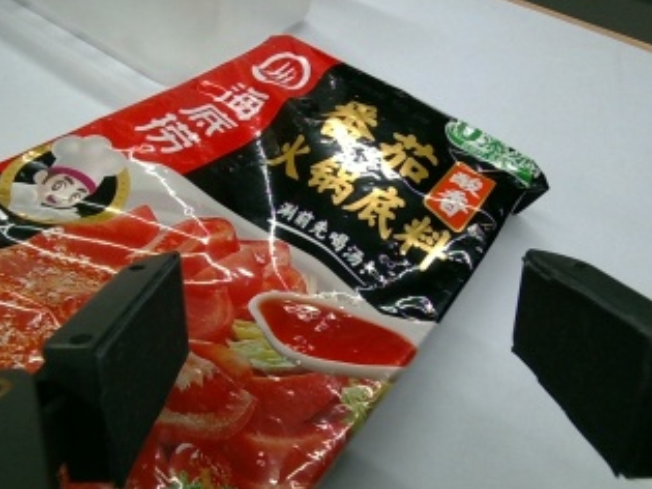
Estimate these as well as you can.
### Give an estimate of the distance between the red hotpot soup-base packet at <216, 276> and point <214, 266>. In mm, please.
About 4mm.

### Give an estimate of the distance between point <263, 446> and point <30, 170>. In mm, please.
About 114mm.

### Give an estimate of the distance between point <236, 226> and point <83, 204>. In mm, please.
About 48mm.

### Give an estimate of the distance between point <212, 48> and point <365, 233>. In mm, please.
About 144mm.

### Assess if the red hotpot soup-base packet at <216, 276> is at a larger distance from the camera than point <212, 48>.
Nope.

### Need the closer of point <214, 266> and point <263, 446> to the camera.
Point <263, 446>.

